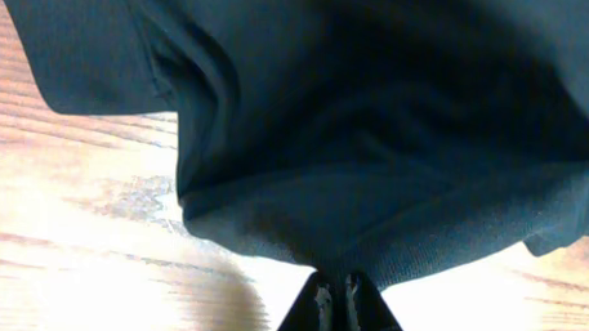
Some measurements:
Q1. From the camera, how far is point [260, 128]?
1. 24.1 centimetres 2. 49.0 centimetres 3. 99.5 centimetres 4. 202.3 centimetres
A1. 1. 24.1 centimetres

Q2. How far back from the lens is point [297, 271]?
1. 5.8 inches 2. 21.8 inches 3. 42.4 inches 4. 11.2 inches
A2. 4. 11.2 inches

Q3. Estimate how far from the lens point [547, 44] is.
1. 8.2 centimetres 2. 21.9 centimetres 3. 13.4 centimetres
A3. 2. 21.9 centimetres

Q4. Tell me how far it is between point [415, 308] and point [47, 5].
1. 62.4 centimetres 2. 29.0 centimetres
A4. 2. 29.0 centimetres

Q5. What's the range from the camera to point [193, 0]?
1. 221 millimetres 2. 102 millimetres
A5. 1. 221 millimetres

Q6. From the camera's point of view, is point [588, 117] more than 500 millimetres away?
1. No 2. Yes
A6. 1. No

